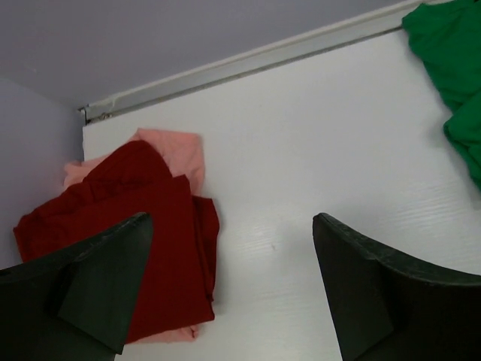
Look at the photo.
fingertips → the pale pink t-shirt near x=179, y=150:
28.6 centimeters.
